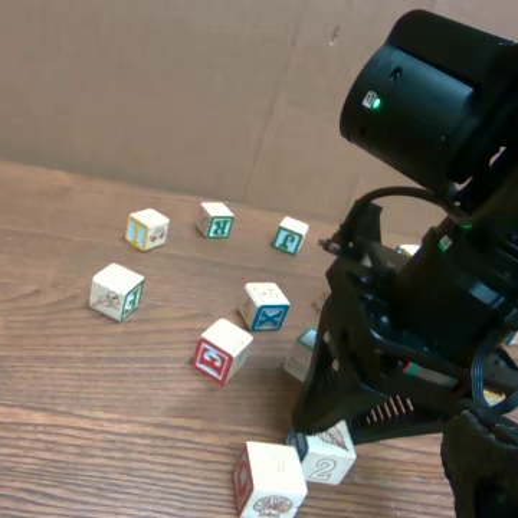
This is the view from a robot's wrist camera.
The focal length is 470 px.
Q1. Suppose the pale wooden cube at (148, 223) and the block at (271, 488) swapped spots. In the image, which side of the block at (271, 488) would the pale wooden cube at (148, 223) then be on: right or left?
A1. right

Q2. Would it be wrong to say the pale wooden cube at (148, 223) is in the right half of the picture?
A2. yes

